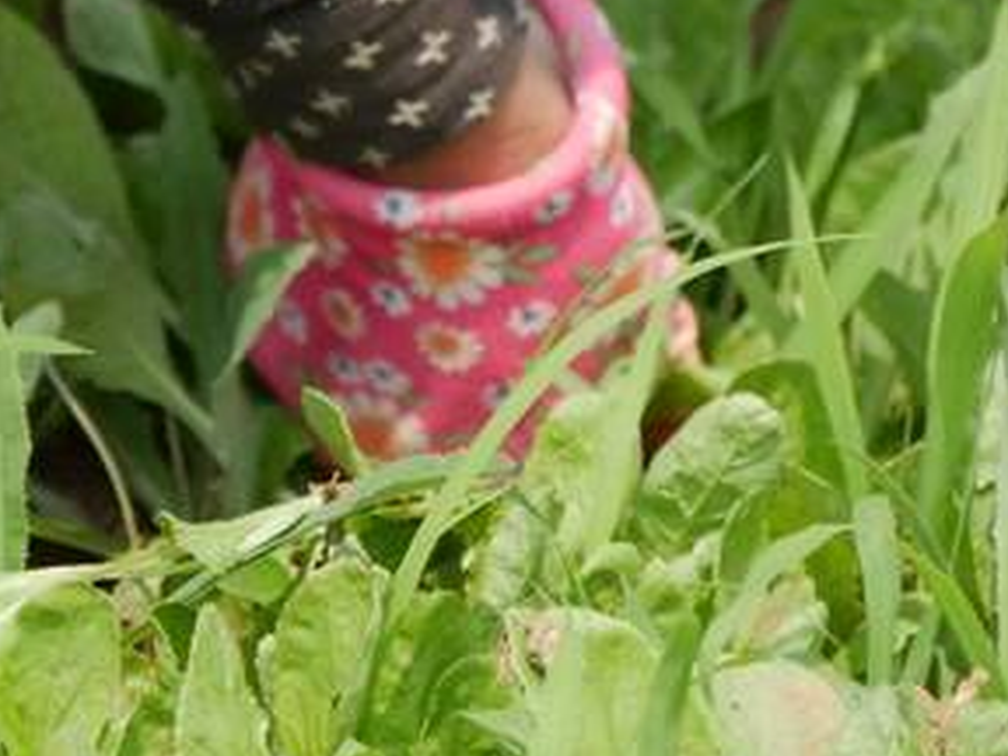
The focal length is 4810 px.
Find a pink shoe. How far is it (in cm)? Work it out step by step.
Position in the image: (460, 260)
Opposite edges: (278, 393), (628, 131)
Apparent span = √((628 - 278)² + (393 - 131)²) = 437 px
Physical span ≈ 7.4 cm
Depth = focal length × physical span / apparent span = 4810 × 7.4 / 437 = 81.5 cm
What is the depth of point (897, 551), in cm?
73.5
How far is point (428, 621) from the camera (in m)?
0.715
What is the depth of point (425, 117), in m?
0.789
